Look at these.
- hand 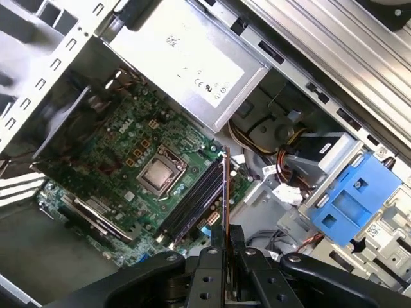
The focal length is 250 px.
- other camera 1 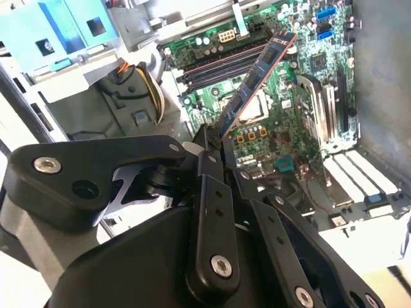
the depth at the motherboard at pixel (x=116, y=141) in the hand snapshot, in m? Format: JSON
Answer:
{"estimate_m": 0.382}
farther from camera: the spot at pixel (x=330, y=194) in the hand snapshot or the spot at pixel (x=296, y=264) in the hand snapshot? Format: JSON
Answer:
{"estimate": "spot at pixel (x=330, y=194) in the hand snapshot"}
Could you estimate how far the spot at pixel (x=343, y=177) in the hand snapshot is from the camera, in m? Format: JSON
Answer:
{"estimate_m": 0.235}
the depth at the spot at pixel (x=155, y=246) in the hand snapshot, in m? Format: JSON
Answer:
{"estimate_m": 0.393}
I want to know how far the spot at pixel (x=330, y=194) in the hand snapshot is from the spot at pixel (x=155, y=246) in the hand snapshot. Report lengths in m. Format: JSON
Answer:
{"estimate_m": 0.271}
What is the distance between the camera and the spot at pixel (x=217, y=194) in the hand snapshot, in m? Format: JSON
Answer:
{"estimate_m": 0.363}
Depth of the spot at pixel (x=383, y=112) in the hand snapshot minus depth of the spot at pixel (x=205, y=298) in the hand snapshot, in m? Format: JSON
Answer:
{"estimate_m": 0.302}
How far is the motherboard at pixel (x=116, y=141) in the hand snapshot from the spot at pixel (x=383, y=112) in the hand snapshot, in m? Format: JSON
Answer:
{"estimate_m": 0.410}
